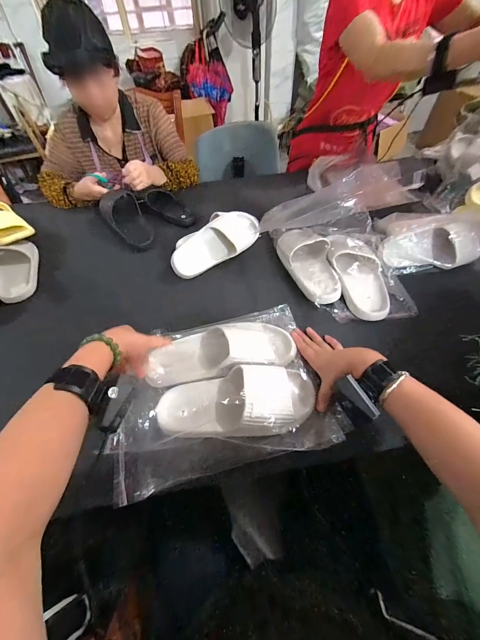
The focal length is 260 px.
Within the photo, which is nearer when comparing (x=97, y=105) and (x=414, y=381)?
(x=414, y=381)

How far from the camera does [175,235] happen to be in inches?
31.39

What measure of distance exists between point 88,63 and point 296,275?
30.83 inches

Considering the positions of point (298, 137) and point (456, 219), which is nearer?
point (456, 219)

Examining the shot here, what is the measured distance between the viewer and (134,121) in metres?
0.929

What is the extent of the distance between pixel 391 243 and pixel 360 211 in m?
0.114

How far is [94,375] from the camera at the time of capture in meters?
0.327

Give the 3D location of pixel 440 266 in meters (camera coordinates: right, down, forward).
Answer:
(0.483, -0.130, 0.631)

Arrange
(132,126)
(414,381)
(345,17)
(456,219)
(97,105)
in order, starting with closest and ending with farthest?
(414,381)
(456,219)
(345,17)
(97,105)
(132,126)

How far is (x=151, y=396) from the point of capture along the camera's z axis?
48.9 cm

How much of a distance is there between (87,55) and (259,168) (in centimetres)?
100.9

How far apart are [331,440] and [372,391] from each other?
10.7 cm

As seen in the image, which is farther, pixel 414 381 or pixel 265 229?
pixel 265 229

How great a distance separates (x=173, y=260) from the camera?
2.128 feet

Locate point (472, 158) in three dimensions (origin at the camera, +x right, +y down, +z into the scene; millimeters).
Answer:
(665, -461, 749)

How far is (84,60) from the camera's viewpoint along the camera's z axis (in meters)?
0.679

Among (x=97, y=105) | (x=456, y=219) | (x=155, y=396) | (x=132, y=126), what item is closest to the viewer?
(x=155, y=396)

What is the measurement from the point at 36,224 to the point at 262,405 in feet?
2.956

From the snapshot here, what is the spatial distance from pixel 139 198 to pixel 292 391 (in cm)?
73.6

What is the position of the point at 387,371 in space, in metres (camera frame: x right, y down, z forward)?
(0.216, 0.075, 0.381)

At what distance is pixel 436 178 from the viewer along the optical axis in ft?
2.724

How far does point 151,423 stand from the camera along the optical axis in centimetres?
46.1

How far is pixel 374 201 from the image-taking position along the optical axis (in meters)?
0.901
